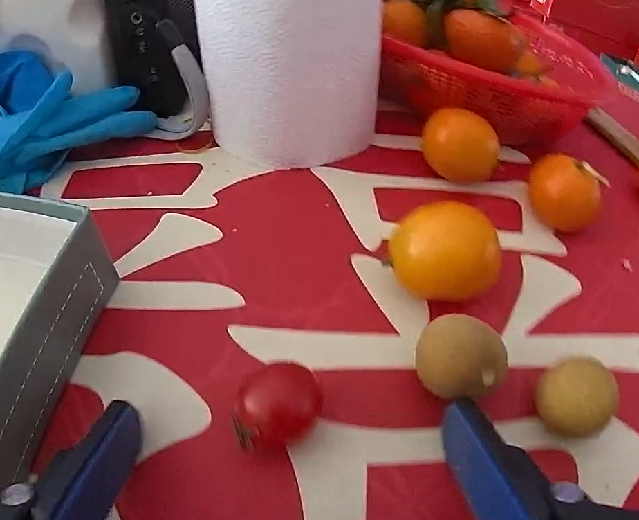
Estimate the distance from the camera to the red basket at <509, 96>. [mm]
Answer: I'd estimate 169 mm.
Tell me the distance from the camera to the shallow grey box at <45, 345>. [mm]
Answer: The camera is 103 mm from the shallow grey box at <45, 345>.
If you measured from the camera, would the paper towel roll at <288, 48> or the cherry tomato at <277, 404> be closer?
Answer: The cherry tomato is nearer.
